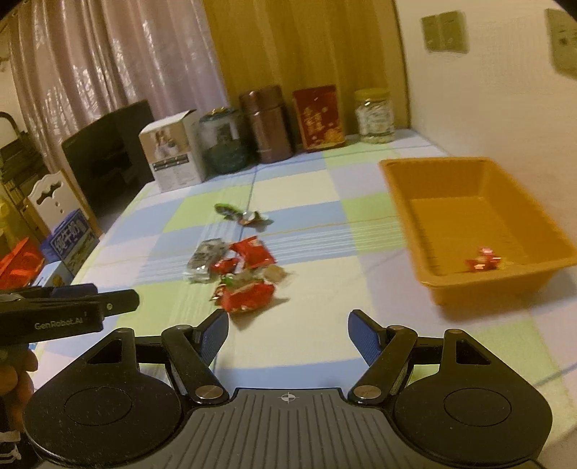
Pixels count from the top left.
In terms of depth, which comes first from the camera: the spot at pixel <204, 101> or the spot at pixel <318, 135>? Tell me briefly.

The nearer one is the spot at pixel <318, 135>.

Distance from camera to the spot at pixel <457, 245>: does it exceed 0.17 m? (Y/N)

Y

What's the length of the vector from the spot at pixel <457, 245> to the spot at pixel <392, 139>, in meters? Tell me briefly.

I get 0.429 m.

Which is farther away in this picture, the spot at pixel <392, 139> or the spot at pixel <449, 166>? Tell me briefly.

The spot at pixel <392, 139> is further away.

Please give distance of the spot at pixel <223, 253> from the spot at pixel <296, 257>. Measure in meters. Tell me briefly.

roughly 0.114 m

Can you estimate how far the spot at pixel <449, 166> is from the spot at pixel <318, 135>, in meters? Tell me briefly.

Estimated: 0.354 m.

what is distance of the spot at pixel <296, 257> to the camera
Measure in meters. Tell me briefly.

It's roughly 0.362 m from the lens.

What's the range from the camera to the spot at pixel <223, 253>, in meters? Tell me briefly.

About 0.398 m from the camera.

